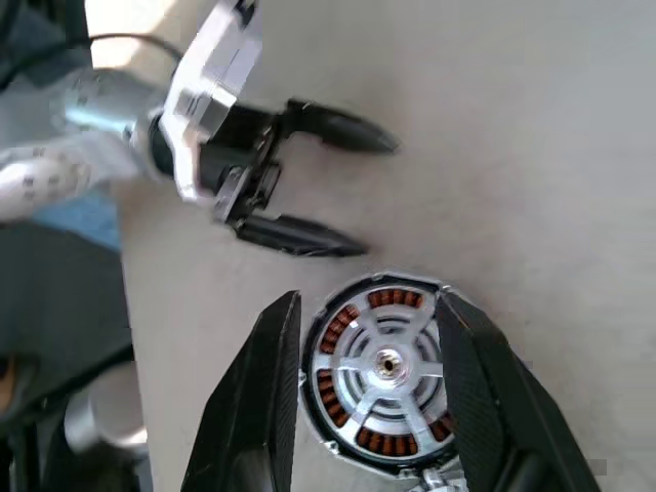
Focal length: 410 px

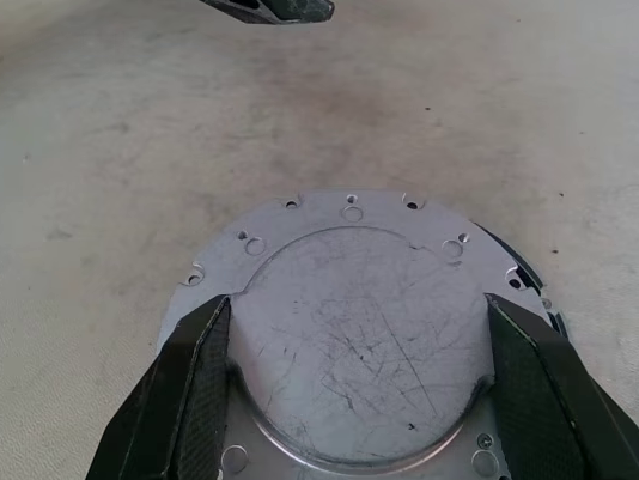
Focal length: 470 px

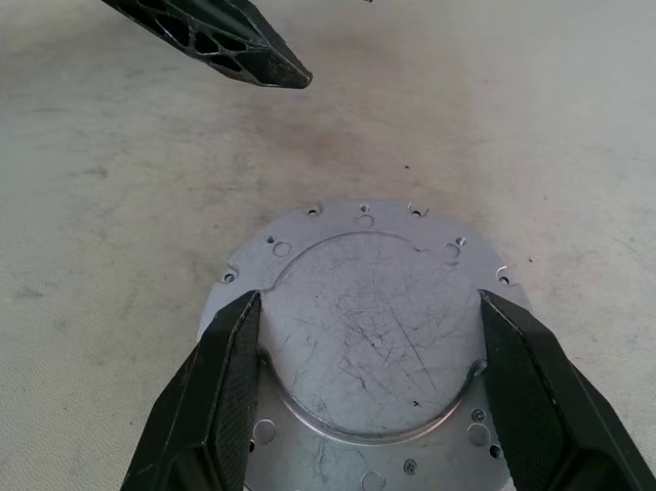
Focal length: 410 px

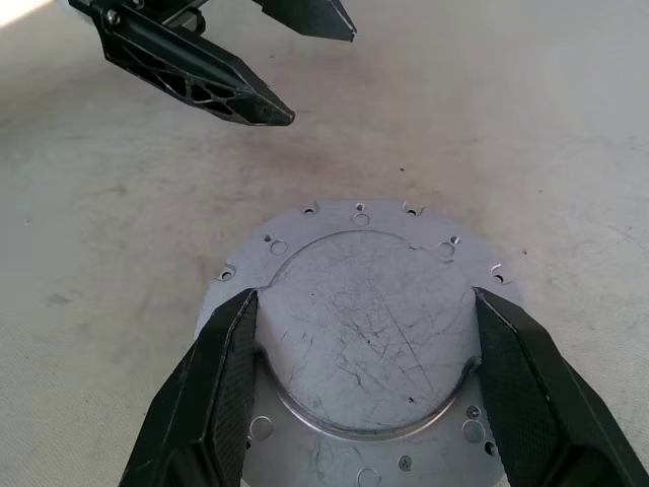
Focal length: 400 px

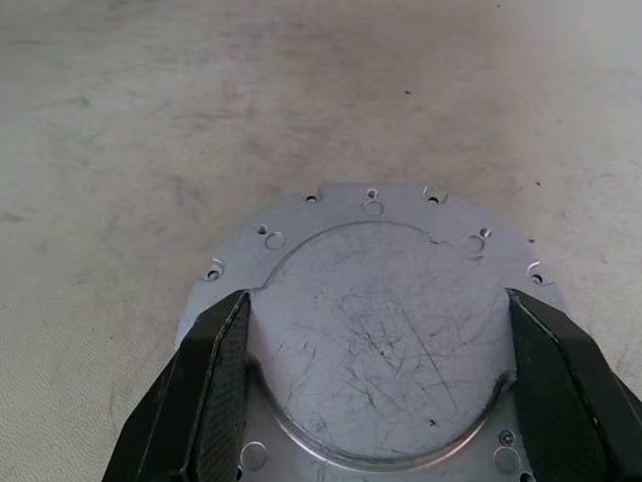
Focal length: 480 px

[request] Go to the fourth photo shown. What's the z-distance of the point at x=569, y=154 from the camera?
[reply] 6.5 inches
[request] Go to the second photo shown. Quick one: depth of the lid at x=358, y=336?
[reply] 3.8 inches
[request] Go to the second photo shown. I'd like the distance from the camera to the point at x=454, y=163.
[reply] 6.3 inches
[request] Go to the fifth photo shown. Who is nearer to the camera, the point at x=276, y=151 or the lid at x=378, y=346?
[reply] The lid at x=378, y=346
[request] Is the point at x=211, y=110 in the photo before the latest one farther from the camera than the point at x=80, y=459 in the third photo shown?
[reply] Yes
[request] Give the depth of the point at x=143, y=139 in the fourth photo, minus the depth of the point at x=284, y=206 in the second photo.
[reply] 2.4 inches
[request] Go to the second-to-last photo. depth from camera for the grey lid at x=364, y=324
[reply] 3.8 inches
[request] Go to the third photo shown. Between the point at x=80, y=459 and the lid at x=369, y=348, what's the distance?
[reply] 3.2 inches
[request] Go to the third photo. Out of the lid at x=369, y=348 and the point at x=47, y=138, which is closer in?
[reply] The lid at x=369, y=348
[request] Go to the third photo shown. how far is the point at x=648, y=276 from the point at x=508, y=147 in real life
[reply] 2.9 inches
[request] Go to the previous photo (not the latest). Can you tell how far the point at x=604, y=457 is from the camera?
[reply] 2.3 inches
